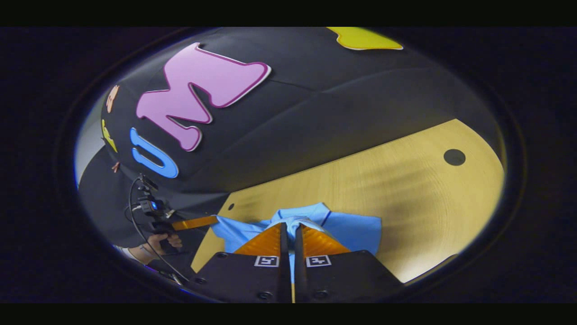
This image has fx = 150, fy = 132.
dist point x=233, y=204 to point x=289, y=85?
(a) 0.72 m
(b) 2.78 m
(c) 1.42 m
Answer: (a)
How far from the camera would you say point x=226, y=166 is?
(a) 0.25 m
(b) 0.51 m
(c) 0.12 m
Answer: (b)
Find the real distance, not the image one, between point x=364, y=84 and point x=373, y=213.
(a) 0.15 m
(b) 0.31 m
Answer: (b)
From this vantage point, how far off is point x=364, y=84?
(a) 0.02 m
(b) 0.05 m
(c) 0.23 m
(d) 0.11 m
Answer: (c)
